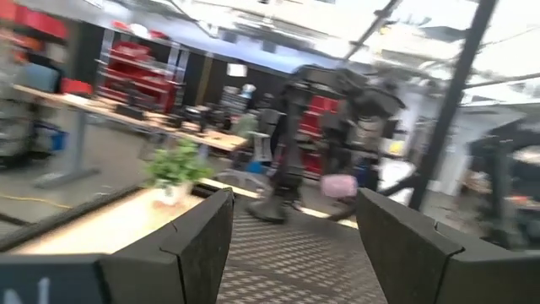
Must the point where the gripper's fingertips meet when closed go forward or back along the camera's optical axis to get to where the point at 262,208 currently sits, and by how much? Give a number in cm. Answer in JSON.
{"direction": "forward", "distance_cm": 32.0}

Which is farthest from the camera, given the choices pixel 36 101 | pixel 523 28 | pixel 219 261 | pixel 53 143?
pixel 523 28

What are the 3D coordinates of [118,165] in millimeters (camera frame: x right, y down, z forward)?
(-1904, 137, 3361)

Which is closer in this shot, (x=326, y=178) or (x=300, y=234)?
(x=326, y=178)

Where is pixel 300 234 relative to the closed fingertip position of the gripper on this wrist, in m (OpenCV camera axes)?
(0.068, 0.198, 0.638)

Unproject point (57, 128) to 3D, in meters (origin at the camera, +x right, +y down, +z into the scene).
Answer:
(-2.363, -0.287, 2.977)

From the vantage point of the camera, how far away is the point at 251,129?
3.69m

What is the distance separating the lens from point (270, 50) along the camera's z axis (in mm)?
5218

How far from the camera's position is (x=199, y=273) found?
0.07 meters

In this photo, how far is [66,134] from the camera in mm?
3111

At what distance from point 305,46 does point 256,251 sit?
201.22 inches

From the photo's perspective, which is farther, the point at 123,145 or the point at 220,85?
the point at 220,85

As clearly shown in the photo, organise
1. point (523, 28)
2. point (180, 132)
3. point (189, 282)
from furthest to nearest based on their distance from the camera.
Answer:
point (523, 28) > point (180, 132) > point (189, 282)

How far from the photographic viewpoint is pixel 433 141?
2.351 ft

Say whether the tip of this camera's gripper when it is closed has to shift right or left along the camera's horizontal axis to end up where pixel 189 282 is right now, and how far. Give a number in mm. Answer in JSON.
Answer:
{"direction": "left", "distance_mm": 29}

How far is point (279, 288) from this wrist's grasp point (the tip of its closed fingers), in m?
0.45

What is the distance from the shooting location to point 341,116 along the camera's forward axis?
0.55 meters

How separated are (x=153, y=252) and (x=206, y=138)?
2269 millimetres

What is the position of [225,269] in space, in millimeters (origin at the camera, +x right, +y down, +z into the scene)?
(-86, 213, 505)

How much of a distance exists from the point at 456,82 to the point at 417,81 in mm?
4744

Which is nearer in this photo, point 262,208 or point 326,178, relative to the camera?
point 262,208

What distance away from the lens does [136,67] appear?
503.2 cm

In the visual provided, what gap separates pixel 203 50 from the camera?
5.19m

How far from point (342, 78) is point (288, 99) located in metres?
0.22

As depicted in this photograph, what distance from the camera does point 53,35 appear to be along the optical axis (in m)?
2.40

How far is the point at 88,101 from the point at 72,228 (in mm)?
2206

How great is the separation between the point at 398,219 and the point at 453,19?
180.58 inches
